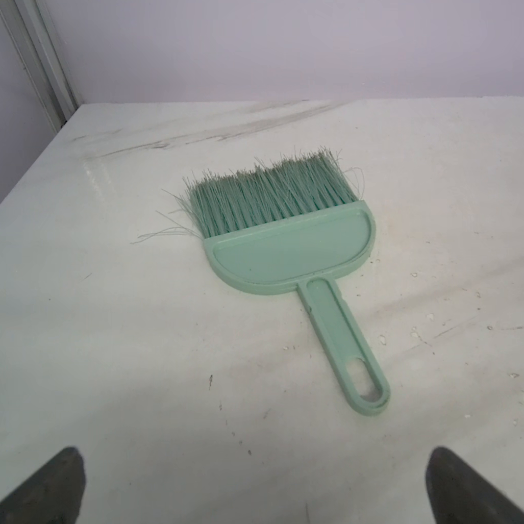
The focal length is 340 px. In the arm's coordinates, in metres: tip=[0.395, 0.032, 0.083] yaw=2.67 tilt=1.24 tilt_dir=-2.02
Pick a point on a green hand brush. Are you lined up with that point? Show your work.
Green hand brush: at (282, 220)
Where the gripper would land if lowered straight down: (268, 520)
Gap right in the picture ≈ 0.013 m
Gap up in the picture ≈ 0.163 m
Picture right, in the arm's axes = (cos(yaw), sin(yaw)) = (cos(2.67), sin(2.67)) = (-0.891, 0.454)
Picture up, in the arm's axes = (-sin(yaw), cos(yaw)) = (-0.454, -0.891)
Move = gap right × picture right + gap up × picture up = 0.013 × (-0.891, 0.454) + 0.163 × (-0.454, -0.891) = (-0.086, -0.139) m
Target = tip + move = (0.395, 0.032) + (-0.086, -0.139) = (0.309, -0.107) m
Length of the move = √((-0.086)² + (-0.139)²) = 0.163 m
Lined up (within 0.02 m)? 0.163 ≥ 0.02, so no
